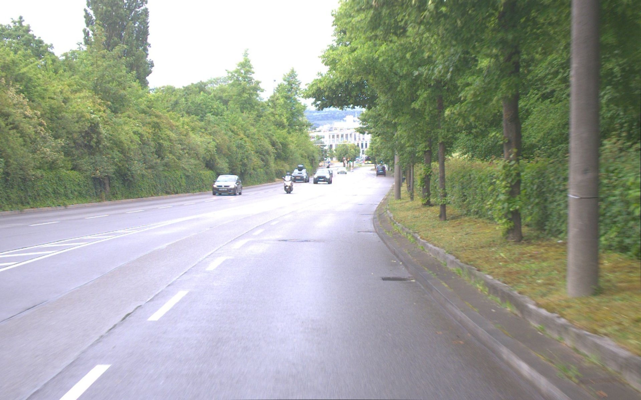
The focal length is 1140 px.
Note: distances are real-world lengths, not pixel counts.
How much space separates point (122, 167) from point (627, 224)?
1772 inches

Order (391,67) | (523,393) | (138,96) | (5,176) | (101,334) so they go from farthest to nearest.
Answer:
(138,96), (5,176), (391,67), (101,334), (523,393)

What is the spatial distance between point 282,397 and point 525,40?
30.6 ft

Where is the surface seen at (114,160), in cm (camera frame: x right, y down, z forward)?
(-1009, -176, 5654)

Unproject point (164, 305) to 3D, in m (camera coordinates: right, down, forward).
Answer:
(-1.84, 1.29, 13.61)

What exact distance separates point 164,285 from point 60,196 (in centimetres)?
3301

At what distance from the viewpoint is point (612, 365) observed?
7.94m

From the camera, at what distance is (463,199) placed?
3196 centimetres

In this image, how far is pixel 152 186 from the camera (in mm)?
64834

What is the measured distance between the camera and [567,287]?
11953mm

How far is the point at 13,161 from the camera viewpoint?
134 feet

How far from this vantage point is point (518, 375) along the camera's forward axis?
8847mm

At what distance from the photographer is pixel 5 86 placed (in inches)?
1789

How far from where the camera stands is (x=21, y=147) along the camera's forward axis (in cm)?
4368

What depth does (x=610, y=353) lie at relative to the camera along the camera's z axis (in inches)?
320

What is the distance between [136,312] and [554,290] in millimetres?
4651

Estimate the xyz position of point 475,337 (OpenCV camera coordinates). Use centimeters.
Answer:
(152, 136, 1107)

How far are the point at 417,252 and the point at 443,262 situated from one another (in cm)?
269

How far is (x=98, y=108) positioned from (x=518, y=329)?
47.3 meters

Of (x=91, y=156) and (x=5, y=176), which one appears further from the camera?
(x=91, y=156)

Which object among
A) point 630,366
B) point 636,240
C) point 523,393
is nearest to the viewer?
point 630,366

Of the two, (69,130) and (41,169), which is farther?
(69,130)

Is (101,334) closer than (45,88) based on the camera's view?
Yes
